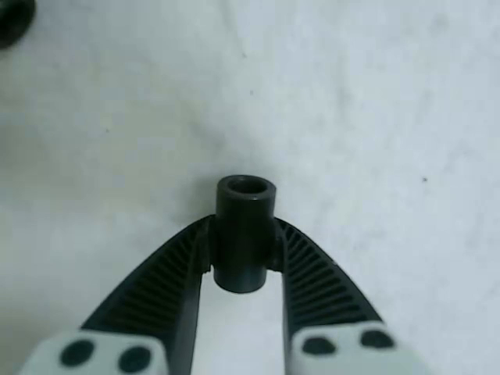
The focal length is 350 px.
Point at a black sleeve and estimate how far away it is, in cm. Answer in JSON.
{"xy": [246, 201], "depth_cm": 11.7}
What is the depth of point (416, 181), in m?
0.150
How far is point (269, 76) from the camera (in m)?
0.132
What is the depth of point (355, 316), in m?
0.088
